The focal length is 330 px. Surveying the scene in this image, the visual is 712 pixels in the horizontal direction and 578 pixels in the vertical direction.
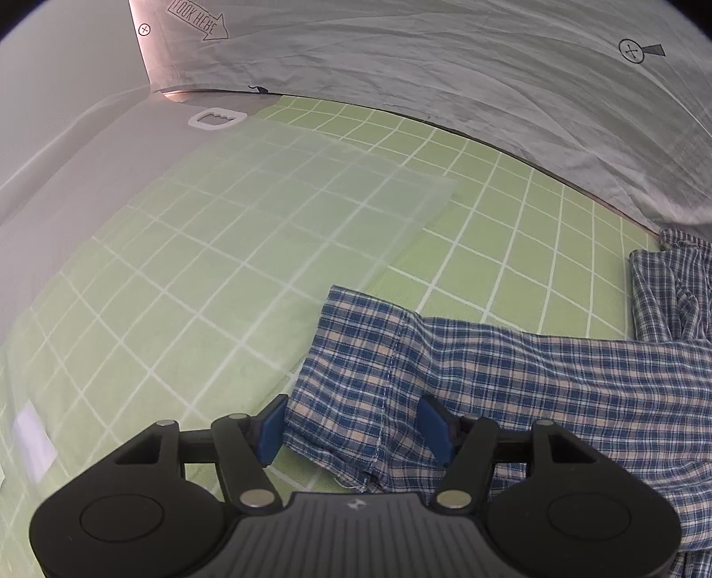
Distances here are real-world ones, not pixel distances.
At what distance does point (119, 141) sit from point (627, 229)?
0.646 meters

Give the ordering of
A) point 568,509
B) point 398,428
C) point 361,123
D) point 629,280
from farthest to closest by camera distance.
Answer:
point 361,123 → point 629,280 → point 398,428 → point 568,509

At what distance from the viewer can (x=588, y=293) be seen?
0.206 m

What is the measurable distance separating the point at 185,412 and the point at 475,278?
0.193 m

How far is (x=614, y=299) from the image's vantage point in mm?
205

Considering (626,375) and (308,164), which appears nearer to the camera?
(626,375)

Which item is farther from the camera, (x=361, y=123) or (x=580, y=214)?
(x=361, y=123)

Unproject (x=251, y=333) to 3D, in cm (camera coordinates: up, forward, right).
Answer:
(-0.4, 18.5, -6.0)

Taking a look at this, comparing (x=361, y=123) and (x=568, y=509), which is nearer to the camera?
(x=568, y=509)

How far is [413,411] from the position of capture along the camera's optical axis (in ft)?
0.494

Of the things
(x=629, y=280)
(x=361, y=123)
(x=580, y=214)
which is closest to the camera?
(x=629, y=280)

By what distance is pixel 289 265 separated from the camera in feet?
0.690

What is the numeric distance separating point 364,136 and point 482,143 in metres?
0.131

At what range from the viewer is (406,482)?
138 mm

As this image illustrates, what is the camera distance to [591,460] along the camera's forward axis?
0.069 m

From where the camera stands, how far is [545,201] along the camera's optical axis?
0.853ft

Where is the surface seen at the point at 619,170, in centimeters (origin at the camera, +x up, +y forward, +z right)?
(16.5, 24.2, 27.6)

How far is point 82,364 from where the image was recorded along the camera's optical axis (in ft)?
0.554

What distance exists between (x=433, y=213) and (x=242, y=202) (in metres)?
0.150

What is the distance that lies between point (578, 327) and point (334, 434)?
0.572 feet

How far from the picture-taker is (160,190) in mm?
259

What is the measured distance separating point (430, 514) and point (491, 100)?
0.379 metres

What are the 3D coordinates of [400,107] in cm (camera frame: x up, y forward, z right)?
(25.5, 32.6, 5.1)
